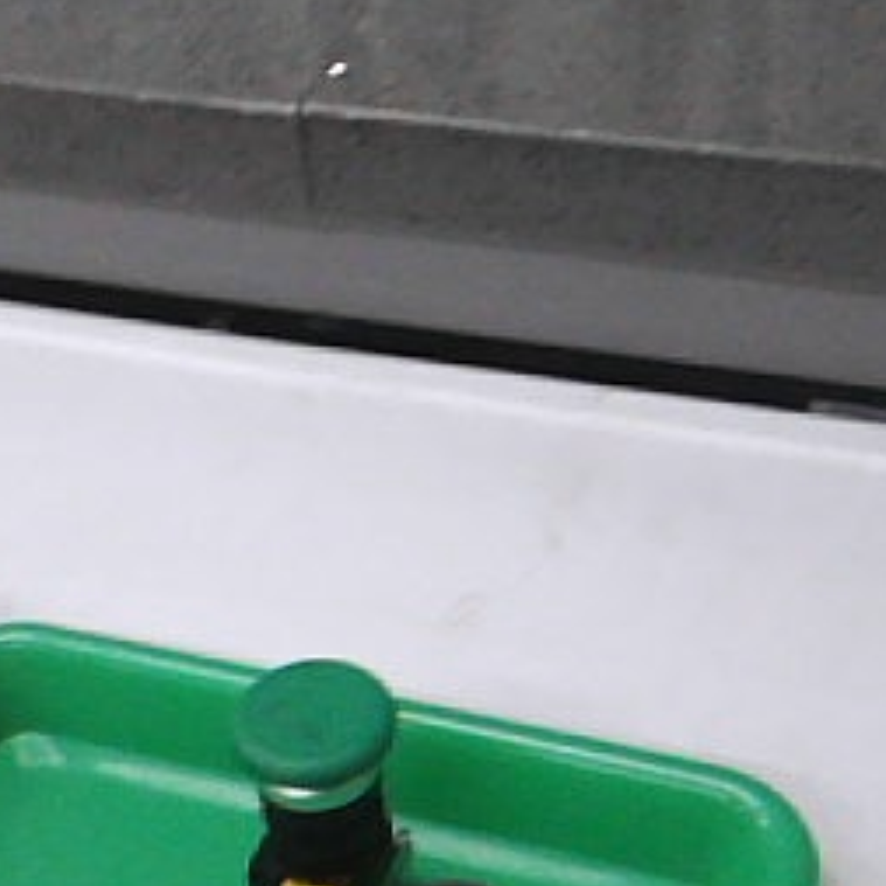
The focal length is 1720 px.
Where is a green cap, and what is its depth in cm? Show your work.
Location: (313, 730)
Edge pixels: (236, 733), (390, 733)
Span in the image = 390 - 236 = 154 px
Physical span: about 3.4 cm
Depth = focal length * physical span / span in the image = 1720 * 3.4 / 154 = 38.0 cm
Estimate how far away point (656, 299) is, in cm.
58.9
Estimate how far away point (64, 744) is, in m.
0.492
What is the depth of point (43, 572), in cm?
55.5
